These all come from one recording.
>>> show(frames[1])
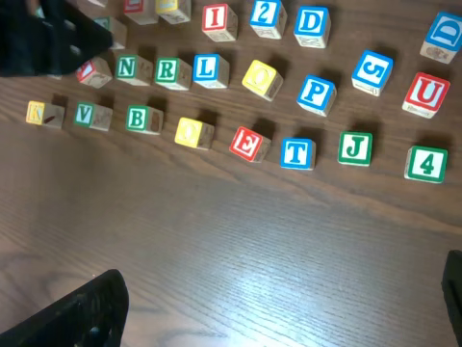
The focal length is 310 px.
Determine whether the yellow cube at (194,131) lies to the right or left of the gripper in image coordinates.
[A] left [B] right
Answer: A
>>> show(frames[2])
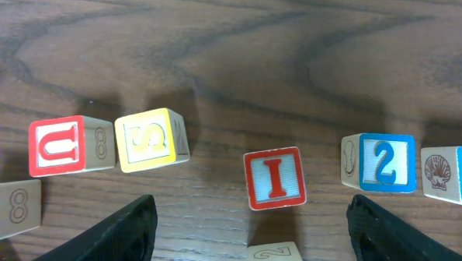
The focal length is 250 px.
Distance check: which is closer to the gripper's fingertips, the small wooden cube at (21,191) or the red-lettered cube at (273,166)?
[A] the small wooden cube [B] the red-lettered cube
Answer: B
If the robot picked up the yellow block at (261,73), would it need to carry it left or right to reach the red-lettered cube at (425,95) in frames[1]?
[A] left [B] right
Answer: B
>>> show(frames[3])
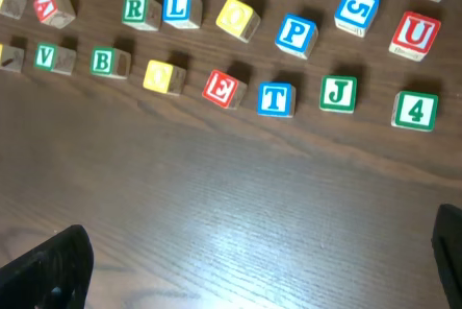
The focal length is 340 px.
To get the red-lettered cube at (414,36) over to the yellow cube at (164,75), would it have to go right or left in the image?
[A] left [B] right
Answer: A
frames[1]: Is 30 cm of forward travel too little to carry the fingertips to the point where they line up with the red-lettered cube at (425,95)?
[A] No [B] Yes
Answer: A
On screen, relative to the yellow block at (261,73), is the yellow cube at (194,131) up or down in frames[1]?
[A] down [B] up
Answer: A
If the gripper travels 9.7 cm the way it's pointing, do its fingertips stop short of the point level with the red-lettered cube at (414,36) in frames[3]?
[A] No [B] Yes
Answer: B
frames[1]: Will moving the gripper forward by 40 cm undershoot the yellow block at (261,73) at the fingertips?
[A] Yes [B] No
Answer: B
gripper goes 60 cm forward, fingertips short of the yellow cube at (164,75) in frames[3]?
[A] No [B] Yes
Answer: A
